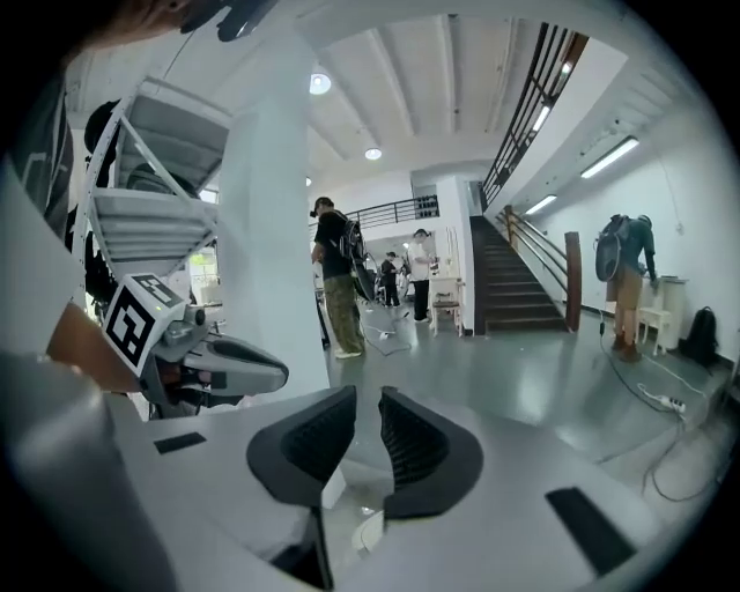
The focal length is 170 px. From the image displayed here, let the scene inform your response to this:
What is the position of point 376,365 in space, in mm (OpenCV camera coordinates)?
(43, 627, 1541)

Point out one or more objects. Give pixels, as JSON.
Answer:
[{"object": "bin", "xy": [368, 531]}]

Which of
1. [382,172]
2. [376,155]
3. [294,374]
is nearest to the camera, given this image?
[294,374]

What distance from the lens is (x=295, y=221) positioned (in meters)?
0.55

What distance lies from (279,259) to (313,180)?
7.59 meters

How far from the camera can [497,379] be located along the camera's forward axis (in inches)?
41.89

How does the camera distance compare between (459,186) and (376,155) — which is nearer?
(459,186)

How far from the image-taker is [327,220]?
1.56 meters

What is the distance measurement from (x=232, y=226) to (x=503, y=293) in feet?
10.70

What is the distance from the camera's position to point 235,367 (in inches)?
5.31

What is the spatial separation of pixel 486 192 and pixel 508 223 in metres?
2.27

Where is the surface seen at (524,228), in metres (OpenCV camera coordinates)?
(3.311, -1.508, 2.918)

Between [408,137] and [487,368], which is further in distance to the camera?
[408,137]

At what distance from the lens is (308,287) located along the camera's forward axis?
61.0cm

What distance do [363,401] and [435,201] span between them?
22.826 feet

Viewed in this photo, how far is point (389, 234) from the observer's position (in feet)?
20.40

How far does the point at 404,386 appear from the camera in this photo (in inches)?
46.35

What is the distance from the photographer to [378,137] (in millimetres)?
4856
